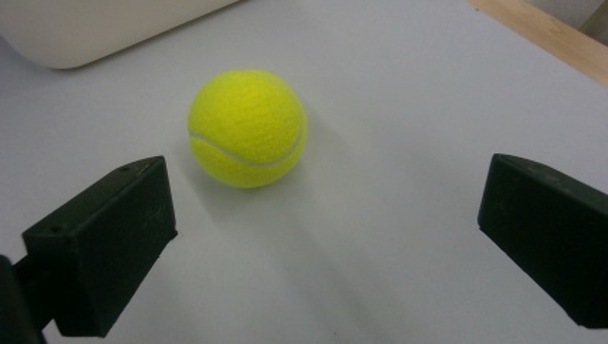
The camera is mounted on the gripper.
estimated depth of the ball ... 15.2 cm.
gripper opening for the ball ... 6.4 cm.
